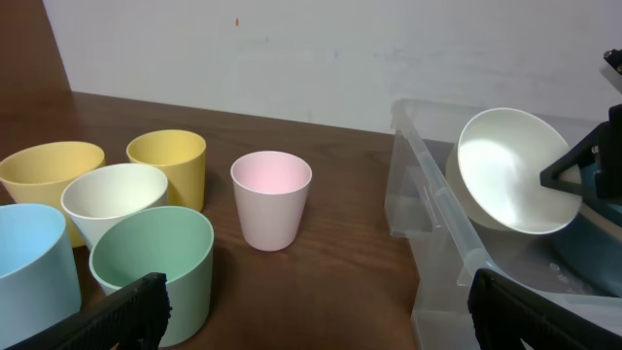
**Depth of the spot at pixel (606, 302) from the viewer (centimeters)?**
Approx. 13.6 centimeters.

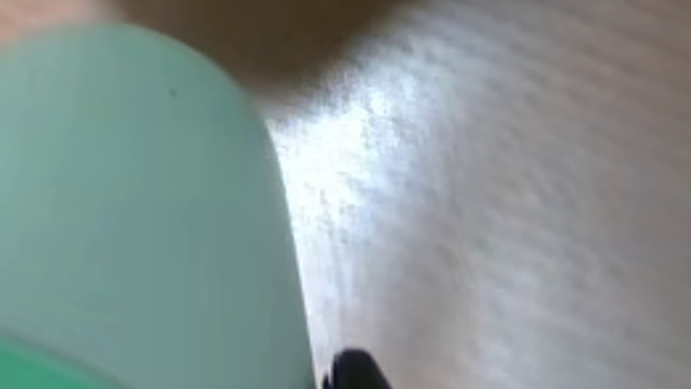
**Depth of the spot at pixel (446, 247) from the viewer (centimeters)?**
Approx. 18.5 centimeters.

